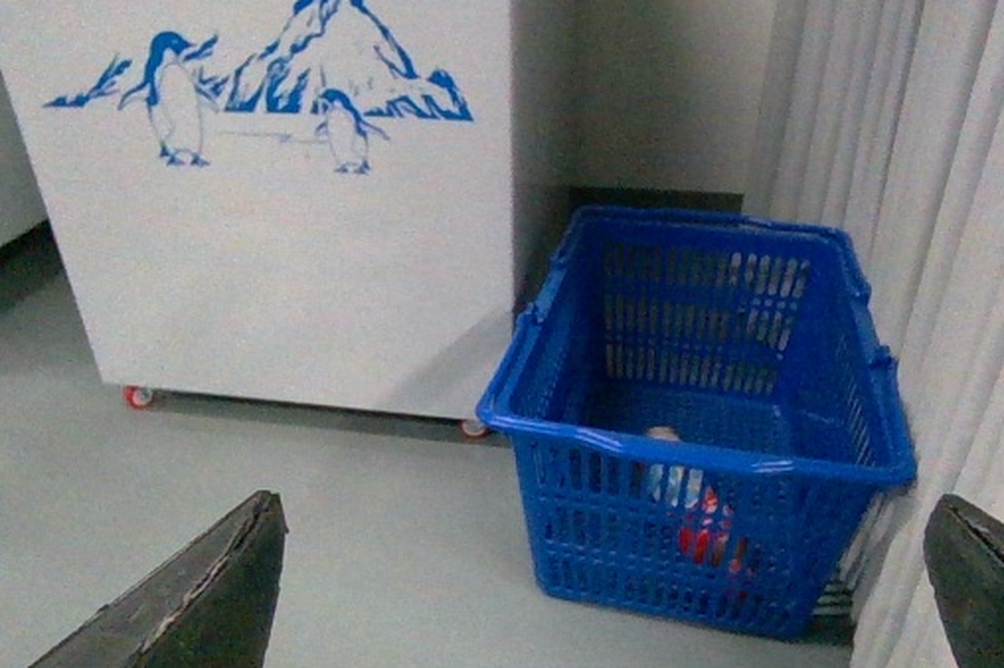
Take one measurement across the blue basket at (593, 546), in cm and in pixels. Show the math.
Real size ~ 34.1 cm
Edges: (486, 387), (914, 450)
Apparent size = sqrt((914 - 486)**2 + (450 - 387)**2) = 433 px
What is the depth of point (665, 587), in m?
0.734
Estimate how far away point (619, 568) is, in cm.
73.2
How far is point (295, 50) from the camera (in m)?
0.728
